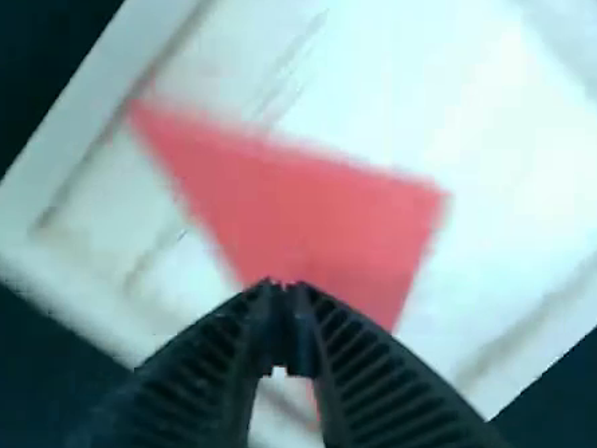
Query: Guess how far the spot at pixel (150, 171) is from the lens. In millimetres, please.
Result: Approximately 134 mm.
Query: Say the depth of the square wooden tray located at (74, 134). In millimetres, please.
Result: Looks like 129 mm.
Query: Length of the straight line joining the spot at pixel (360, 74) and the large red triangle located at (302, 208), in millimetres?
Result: Roughly 32 mm.
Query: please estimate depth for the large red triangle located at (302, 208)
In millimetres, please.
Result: Looks like 137 mm.
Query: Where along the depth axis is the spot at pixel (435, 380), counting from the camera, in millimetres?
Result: It's roughly 99 mm from the lens.
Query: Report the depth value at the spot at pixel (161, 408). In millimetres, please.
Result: Estimated at 93 mm.
